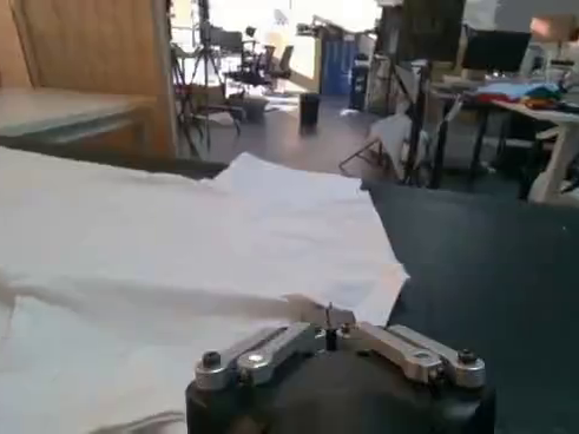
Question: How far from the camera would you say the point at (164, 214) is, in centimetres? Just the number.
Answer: 40.0

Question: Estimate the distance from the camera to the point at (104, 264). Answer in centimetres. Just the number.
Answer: 30.9

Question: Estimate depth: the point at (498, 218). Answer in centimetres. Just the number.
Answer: 43.5

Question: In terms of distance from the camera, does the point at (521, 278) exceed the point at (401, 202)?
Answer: no

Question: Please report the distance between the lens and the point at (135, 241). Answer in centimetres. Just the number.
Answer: 34.9

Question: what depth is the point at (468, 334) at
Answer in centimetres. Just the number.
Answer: 25.7

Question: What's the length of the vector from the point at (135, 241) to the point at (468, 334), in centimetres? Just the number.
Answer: 28.4

